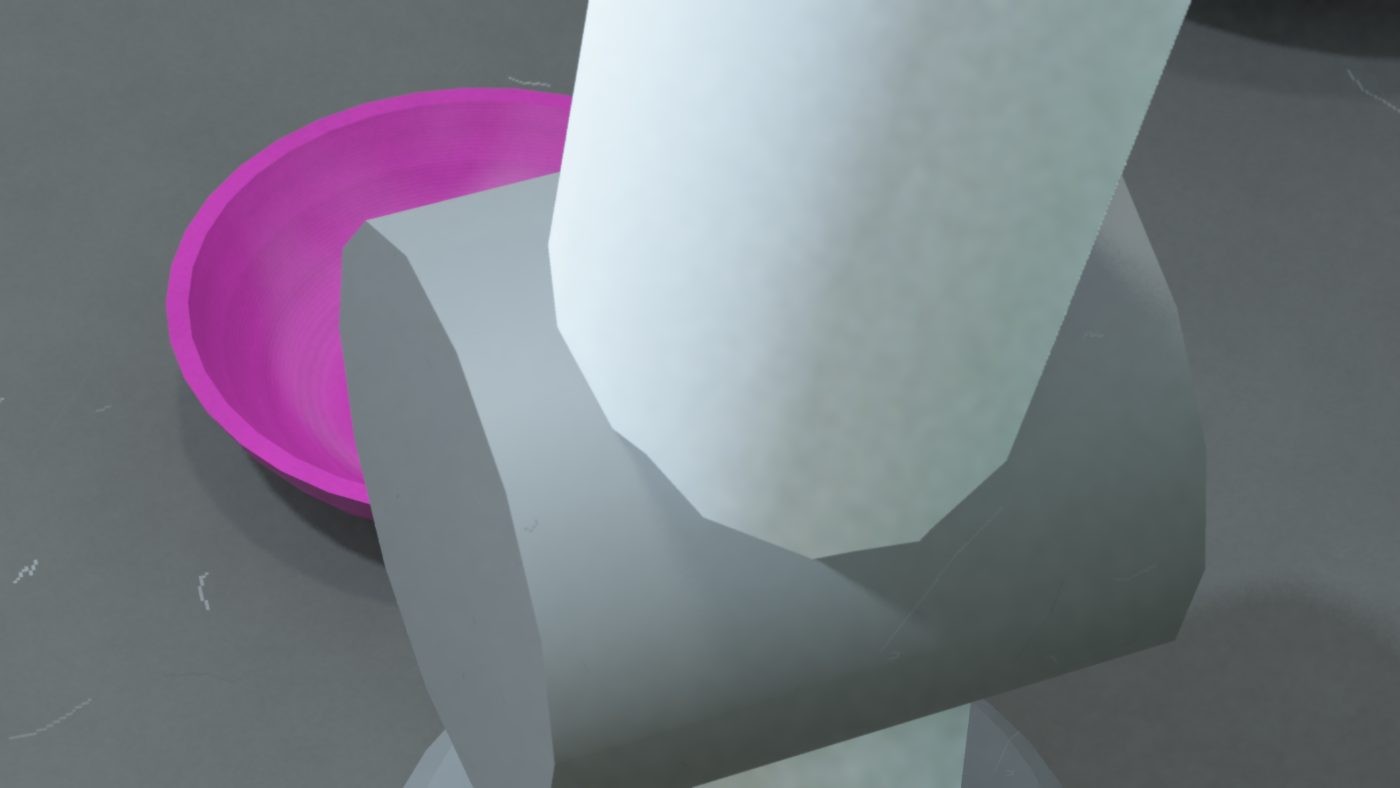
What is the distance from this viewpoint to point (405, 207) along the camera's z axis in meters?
0.542

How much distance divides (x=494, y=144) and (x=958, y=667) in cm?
19.7

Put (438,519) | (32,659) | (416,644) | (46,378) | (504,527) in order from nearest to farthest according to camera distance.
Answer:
1. (504,527)
2. (438,519)
3. (416,644)
4. (32,659)
5. (46,378)

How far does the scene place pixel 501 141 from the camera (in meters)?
0.543

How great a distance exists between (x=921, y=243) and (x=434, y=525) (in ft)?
0.283

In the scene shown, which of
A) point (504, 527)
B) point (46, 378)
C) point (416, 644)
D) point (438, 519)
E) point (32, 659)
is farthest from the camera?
point (46, 378)

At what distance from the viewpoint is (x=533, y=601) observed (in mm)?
340

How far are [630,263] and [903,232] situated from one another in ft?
0.103

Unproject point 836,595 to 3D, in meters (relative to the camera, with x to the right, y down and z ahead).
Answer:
(0.013, 0.019, 0.352)

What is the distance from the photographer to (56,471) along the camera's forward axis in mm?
518

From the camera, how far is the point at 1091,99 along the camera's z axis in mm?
291

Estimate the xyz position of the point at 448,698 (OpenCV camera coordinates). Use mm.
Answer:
(-26, 32, 387)

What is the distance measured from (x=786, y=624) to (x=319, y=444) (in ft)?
0.577

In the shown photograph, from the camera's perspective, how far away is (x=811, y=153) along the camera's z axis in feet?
0.962

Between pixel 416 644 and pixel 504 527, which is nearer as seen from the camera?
pixel 504 527

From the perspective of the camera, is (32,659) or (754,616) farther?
(32,659)

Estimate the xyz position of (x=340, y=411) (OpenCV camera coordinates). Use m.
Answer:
(-0.051, 0.002, 0.522)

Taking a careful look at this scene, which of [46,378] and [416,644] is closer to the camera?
[416,644]

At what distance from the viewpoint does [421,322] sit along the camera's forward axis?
1.160ft

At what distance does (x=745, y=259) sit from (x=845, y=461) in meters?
0.031

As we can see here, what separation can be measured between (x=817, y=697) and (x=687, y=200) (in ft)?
0.226

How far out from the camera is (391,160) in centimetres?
54.1

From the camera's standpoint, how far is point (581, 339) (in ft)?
1.120
